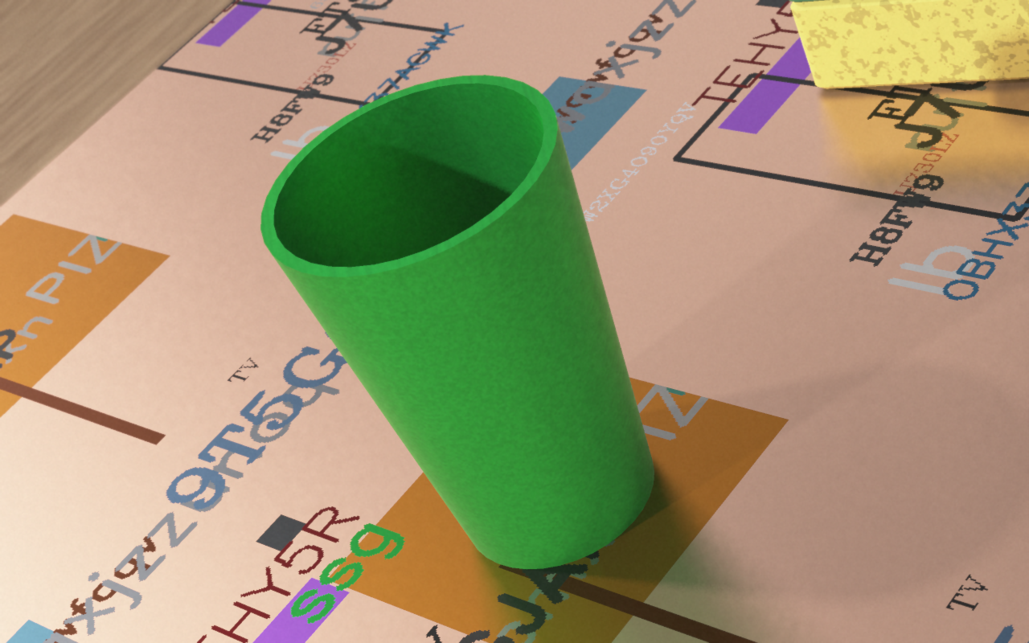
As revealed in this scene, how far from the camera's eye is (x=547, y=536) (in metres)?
0.492

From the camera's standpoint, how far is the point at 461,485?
0.484 metres

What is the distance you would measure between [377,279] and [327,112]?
26.3 centimetres

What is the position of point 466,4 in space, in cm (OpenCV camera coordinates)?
(-1.5, -10.3, 71.3)

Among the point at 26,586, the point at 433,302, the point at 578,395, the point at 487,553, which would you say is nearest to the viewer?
the point at 433,302

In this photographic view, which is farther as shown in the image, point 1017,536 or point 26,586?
point 26,586

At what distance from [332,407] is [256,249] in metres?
0.088

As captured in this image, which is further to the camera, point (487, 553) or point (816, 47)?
point (816, 47)

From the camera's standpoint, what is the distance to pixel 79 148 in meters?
0.731

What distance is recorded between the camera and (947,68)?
58.3cm

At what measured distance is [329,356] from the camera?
0.592 meters

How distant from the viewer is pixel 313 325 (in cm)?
60.5

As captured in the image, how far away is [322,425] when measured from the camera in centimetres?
57.0

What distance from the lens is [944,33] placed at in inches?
22.65

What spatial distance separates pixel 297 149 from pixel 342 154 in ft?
0.651

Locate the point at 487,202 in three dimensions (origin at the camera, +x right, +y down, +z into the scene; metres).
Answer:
(-0.006, -0.027, 0.497)

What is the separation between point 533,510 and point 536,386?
3.6 cm
